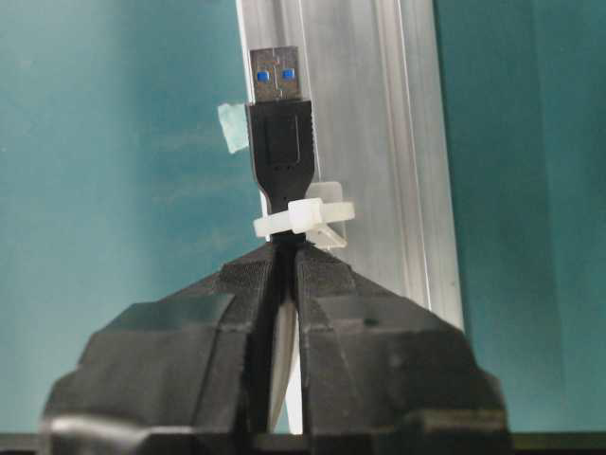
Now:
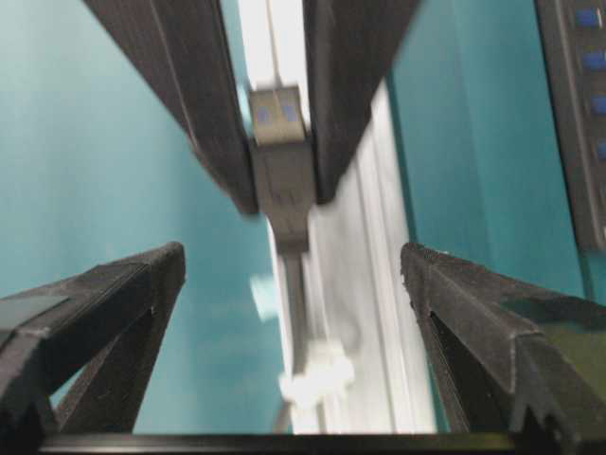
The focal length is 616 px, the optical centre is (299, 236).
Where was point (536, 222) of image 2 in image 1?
[603, 26]
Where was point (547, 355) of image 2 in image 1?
on the gripper
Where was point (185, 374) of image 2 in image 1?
[132, 226]
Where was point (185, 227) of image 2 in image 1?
[124, 25]
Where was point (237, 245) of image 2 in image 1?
[197, 52]
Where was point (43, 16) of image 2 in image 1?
out of view
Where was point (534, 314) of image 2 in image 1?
on the gripper
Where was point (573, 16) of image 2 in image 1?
out of view
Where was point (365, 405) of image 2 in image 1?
[368, 264]
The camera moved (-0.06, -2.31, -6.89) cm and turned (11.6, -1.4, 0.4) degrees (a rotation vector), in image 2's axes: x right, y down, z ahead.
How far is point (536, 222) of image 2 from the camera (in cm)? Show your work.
Same point in image 1: (603, 26)
Lens distortion: small
With the camera's turn undone = (603, 26) rotated by (-11.6, 1.4, -0.4) degrees = (606, 154)
Parallax in x = 606 - 536 = 70 px
Pixels from centre = 606 - 299 = 307 px
Depth = (focal length * move right - pixels from centre * move ahead) / parallax = (616 * (-0.06) - 307 * (-6.89)) / 70 = (-36.96 - (-2115.23)) / 70 = 2078.27 / 70 = 29.7 cm
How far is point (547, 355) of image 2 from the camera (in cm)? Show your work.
Same point in image 1: it moves with the camera, so can't triangulate
Estimated depth: about 8.1 cm
